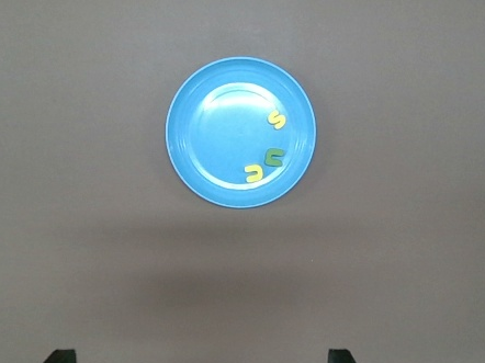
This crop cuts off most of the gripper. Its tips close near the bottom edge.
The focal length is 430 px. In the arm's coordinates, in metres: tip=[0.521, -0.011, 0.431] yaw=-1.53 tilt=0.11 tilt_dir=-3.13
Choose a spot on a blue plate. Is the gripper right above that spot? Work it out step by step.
Blue plate: at (240, 121)
Going straight down, the gripper lands at: (224, 181)
Gap right in the picture ≈ 0.024 m
Gap up in the picture ≈ 0.081 m
Picture right, in the arm's axes = (cos(yaw), sin(yaw)) = (cos(-1.53), sin(-1.53)) = (0.041, -0.999)
Picture up, in the arm's axes = (-sin(yaw), cos(yaw)) = (0.999, 0.041)
Move = gap right · picture right + gap up · picture up = 0.024 · (0.041, -0.999) + 0.081 · (0.999, 0.041) = (0.082, -0.021) m
Goal = tip + move = (0.521, -0.011) + (0.082, -0.021) = (0.603, -0.032) m
Distance to move = √(0.082² + (-0.021)²) = 0.085 m
Lined up (within 0.02 m)? 0.085 ≥ 0.02, so no
